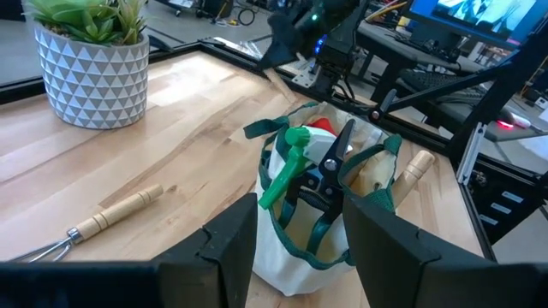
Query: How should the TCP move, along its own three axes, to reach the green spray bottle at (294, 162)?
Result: right 0.3 cm, down 2.4 cm and forward 11.0 cm
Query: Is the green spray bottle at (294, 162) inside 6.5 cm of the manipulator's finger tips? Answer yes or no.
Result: no
